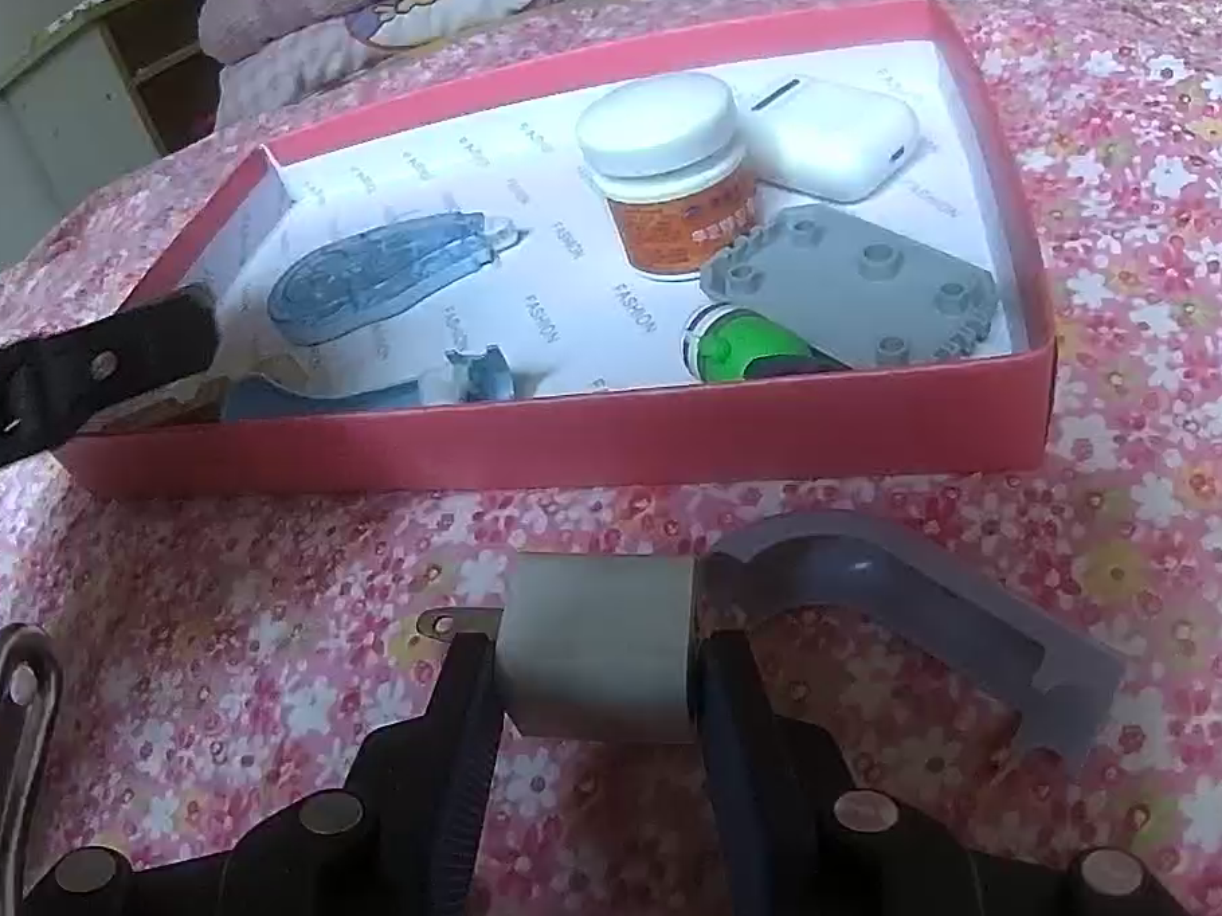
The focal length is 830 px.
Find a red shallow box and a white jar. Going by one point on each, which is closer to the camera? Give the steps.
Red shallow box: at (956, 418), depth ≈ 14.0 cm
White jar: at (658, 145), depth ≈ 18.7 cm
Compare the depths: 14.0 < 18.7
Closer to the camera: red shallow box
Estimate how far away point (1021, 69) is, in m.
0.234
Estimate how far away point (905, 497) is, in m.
0.154
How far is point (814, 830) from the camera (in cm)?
7.7
